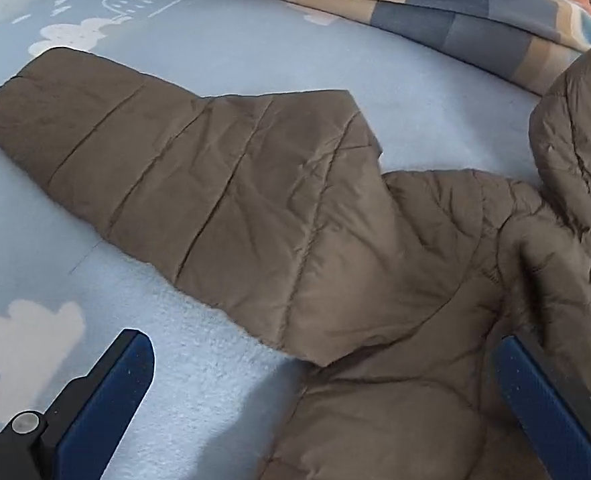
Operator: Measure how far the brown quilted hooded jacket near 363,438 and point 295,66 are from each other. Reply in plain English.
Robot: The distance from the brown quilted hooded jacket near 363,438 to point 295,66 is 15.9 inches.
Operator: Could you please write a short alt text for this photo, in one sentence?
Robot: A brown quilted garment lies spread on a light blue surface, with dark blue gripper fingers at the lower edges.
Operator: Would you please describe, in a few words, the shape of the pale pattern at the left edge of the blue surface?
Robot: Rounded and cloud-like
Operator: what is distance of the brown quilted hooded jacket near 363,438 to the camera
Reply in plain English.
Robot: The camera sees the brown quilted hooded jacket near 363,438 at a depth of 7.8 inches.
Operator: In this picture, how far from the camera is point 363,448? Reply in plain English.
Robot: The estimated depth of point 363,448 from the camera is 7.7 inches.
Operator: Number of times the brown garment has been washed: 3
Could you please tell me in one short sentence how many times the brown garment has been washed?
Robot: The brown garment has been washed 3 times.
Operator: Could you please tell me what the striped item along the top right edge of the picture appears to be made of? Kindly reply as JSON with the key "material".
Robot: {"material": "fabric"}
